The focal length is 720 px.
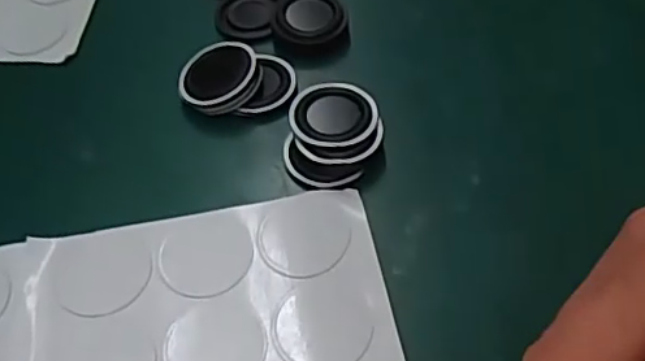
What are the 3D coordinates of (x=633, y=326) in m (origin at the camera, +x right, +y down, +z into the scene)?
(0.081, 0.038, 0.189)

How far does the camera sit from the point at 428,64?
361 millimetres

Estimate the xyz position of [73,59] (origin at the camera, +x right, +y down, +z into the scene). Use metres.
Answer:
(-0.128, -0.063, 0.372)

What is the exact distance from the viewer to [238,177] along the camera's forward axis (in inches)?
12.87

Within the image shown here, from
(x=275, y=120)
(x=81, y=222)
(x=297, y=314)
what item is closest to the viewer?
(x=297, y=314)

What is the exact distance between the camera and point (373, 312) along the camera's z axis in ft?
0.93

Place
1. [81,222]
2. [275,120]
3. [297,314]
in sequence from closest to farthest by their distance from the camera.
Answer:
[297,314] → [81,222] → [275,120]

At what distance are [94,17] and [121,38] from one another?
0.03m

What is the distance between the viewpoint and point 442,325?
27.9 cm

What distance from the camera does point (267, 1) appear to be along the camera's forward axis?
38.8 cm

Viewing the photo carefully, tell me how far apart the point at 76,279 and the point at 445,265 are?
14.9cm

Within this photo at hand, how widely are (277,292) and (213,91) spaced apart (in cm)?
10.4

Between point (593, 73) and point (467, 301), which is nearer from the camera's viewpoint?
point (467, 301)

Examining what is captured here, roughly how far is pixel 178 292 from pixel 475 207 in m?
0.13

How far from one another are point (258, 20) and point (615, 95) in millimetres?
185

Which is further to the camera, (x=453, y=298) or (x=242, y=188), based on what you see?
(x=242, y=188)

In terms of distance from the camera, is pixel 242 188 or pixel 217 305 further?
pixel 242 188

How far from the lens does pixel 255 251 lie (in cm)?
30.2

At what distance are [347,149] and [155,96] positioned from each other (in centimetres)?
10.3

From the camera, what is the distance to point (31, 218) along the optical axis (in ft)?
1.02

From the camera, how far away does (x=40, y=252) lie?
30.1 centimetres

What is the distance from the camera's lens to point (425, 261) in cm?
29.8

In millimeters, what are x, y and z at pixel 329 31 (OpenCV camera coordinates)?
(4, -75, 364)
